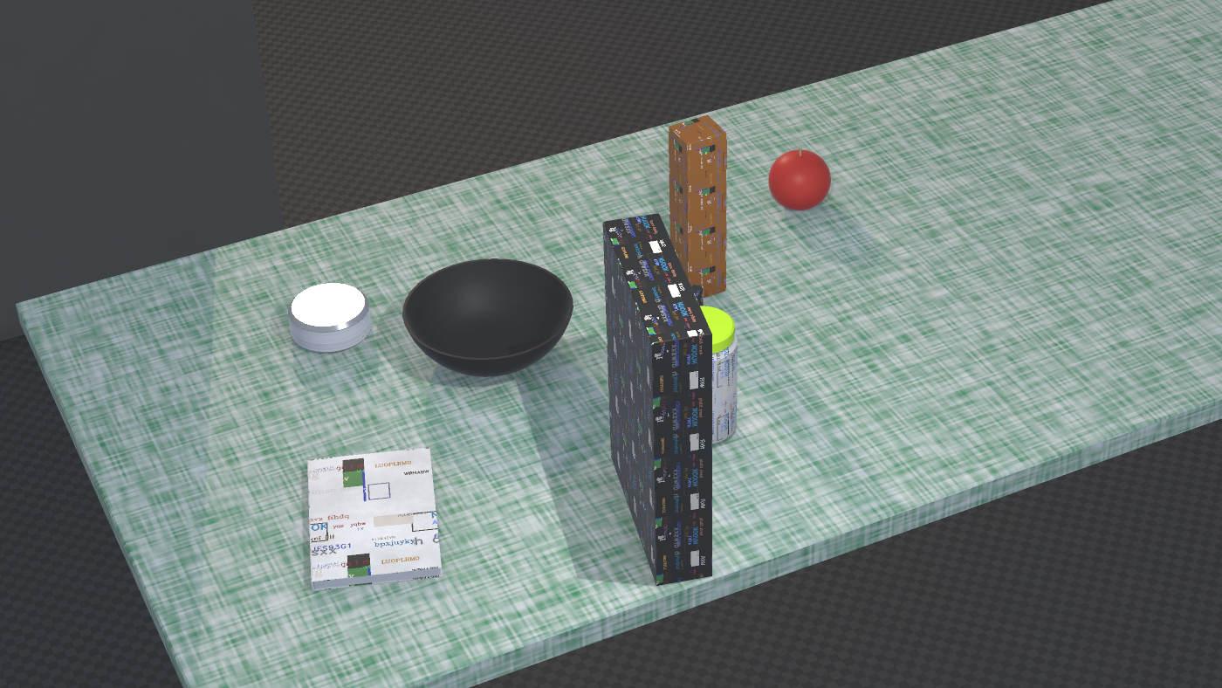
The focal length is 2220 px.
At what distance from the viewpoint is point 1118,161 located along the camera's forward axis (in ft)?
8.440

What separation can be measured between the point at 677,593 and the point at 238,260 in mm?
718

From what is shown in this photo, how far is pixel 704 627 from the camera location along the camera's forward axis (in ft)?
9.882

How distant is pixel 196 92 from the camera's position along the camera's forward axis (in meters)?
3.476

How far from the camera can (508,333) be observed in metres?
2.334

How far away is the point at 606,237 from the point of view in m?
2.002

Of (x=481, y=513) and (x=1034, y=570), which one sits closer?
(x=481, y=513)

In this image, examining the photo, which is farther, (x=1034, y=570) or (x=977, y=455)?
(x=1034, y=570)

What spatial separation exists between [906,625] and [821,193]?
2.545 feet

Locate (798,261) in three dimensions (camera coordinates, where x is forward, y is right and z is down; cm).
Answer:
(243.1, 20.5, -9.0)

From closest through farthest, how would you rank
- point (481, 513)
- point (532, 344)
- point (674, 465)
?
point (674, 465)
point (481, 513)
point (532, 344)

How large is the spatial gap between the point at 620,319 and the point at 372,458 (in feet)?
1.058

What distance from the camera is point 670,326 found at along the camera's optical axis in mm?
1877

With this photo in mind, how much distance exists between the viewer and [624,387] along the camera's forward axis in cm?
203.1

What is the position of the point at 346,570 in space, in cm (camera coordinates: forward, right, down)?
(203.8, -24.2, 20.8)

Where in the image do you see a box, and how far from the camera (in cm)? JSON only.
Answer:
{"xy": [699, 201], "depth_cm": 230.3}

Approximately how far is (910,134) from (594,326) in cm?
52.3

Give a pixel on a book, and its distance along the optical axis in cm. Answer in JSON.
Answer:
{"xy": [373, 519], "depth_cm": 209.3}

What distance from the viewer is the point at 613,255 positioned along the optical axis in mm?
1980
